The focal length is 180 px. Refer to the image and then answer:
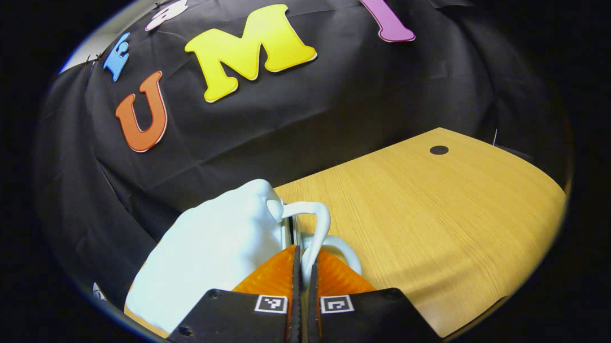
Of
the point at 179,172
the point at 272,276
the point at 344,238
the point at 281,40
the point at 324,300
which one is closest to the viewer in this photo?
the point at 324,300

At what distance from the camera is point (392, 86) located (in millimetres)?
439

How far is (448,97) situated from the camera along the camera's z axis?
1.436ft

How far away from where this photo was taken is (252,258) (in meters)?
0.12

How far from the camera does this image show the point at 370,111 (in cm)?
47.1

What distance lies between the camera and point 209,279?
0.338 ft

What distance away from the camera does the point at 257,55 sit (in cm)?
39.7

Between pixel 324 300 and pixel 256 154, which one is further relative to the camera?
pixel 256 154

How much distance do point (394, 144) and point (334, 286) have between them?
1.731ft

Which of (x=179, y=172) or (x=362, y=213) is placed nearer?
(x=362, y=213)

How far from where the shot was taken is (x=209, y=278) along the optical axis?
10.3 cm

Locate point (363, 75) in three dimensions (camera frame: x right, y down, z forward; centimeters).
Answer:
(16.4, -31.1, 42.7)

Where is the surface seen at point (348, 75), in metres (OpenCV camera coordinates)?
(0.119, -0.303, 0.428)

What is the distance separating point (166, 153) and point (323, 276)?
66.2cm

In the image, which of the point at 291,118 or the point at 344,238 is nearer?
the point at 344,238

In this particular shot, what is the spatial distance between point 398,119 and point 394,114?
0.02 m

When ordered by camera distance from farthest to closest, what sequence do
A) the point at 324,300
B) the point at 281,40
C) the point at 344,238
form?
1. the point at 281,40
2. the point at 344,238
3. the point at 324,300

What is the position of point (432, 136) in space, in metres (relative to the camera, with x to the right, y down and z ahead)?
(0.404, -0.127, 0.465)

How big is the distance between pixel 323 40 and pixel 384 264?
0.60m

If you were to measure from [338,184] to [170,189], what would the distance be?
1.979ft

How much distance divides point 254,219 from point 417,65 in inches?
25.67

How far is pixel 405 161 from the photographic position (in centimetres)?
40.6

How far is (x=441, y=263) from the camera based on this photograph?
15.3 centimetres
